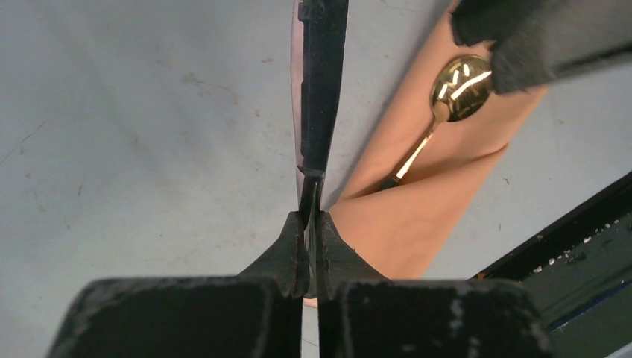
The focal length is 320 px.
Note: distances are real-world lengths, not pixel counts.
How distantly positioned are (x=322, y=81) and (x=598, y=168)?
0.270 m

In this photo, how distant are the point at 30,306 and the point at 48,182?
11.4 cm

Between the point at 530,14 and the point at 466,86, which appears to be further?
the point at 466,86

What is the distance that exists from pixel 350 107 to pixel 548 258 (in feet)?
0.709

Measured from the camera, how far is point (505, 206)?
26.0 centimetres

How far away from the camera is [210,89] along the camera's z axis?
0.230 m

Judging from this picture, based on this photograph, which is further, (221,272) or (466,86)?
(221,272)

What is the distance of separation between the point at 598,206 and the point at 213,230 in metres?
0.323

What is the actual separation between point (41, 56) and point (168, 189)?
0.406 ft

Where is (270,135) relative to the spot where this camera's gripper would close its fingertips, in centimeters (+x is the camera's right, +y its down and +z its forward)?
(-3.3, -5.1, 9.0)

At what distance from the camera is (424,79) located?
22.1 centimetres

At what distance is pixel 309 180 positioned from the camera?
0.123 meters

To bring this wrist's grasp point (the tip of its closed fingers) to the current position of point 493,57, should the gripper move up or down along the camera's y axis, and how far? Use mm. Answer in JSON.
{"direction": "up", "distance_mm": 48}

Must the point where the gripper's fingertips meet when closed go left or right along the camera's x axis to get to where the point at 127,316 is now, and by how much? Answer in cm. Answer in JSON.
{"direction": "left", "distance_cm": 1.7}

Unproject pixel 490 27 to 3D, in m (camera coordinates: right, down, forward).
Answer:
(0.059, -0.052, 0.109)

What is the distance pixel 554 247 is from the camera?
0.273 m

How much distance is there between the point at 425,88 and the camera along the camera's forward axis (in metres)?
0.223

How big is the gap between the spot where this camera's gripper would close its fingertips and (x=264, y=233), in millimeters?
120

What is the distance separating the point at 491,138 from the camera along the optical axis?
0.230 metres

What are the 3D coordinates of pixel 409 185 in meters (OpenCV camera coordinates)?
(0.066, 0.004, 0.232)

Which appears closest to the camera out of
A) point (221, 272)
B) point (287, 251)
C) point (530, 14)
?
point (530, 14)

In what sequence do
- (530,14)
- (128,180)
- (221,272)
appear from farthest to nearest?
(221,272)
(128,180)
(530,14)

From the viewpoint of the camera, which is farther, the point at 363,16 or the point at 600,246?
the point at 600,246

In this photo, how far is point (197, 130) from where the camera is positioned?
237mm

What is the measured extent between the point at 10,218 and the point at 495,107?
14.85 inches

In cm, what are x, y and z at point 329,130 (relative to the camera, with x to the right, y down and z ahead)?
(0.4, -1.8, 11.6)

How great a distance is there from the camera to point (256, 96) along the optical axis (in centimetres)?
23.2
